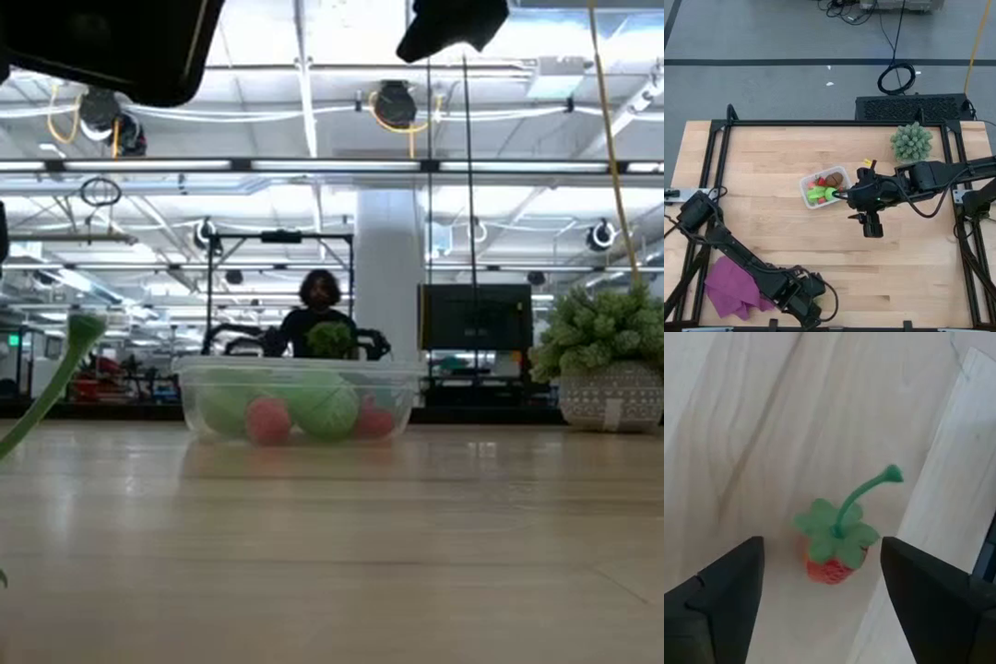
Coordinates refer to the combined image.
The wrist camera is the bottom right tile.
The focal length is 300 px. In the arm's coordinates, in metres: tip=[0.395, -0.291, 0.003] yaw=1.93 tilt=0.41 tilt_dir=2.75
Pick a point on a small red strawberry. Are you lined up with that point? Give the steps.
Small red strawberry: pixel (831, 568)
Where the gripper would land: (825, 553)
Offset right in the image ≈ 0.000 m
Offset up in the image ≈ -0.003 m
Image right, in the arm's axes = (cos(yaw), sin(yaw)) = (cos(1.93), sin(1.93)) = (-0.352, 0.936)
Image up, in the arm's axes = (-sin(yaw), cos(yaw)) = (-0.936, -0.352)
Move = offset right * image right + offset up * image up = 0.000 * (-0.352, 0.936) + (-0.003) * (-0.936, -0.352) = (0.003, 0.001) m
Target = tip + move = (0.395, -0.291) + (0.003, 0.001) = (0.398, -0.290) m
Length of the move = sqrt(0.003^2 + 0.001^2) = 0.003 m
Lined up (within 0.02 m)? 0.003 < 0.02, so yes
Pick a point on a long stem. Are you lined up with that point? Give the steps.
Long stem: pixel (860, 489)
Where the gripper would land: (825, 553)
Offset right in the image ≈ 0.016 m
Offset up in the image ≈ 0.024 m
Image right, in the arm's axes = (cos(yaw), sin(yaw)) = (cos(1.93), sin(1.93)) = (-0.352, 0.936)
Image up, in the arm's axes = (-sin(yaw), cos(yaw)) = (-0.936, -0.352)
Move = offset right * image right + offset up * image up = 0.016 * (-0.352, 0.936) + 0.024 * (-0.936, -0.352) = (-0.028, 0.007) m
Target = tip + move = (0.395, -0.291) + (-0.028, 0.007) = (0.367, -0.284) m
Length of the move = sqrt((-0.028)^2 + 0.007^2) = 0.029 m
Lined up (within 0.02 m)? 0.029 >= 0.02, so no
